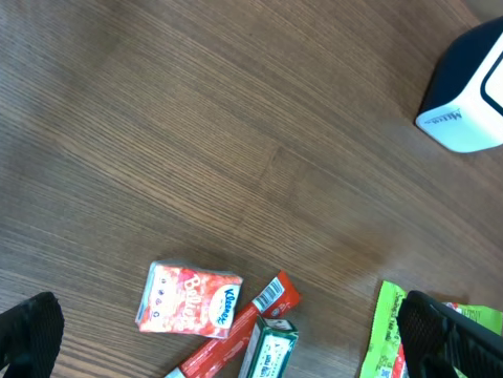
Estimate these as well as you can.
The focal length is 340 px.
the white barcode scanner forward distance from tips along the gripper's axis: 10.7 inches
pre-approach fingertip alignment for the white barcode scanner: Right by 10.1 inches / up by 1.4 inches
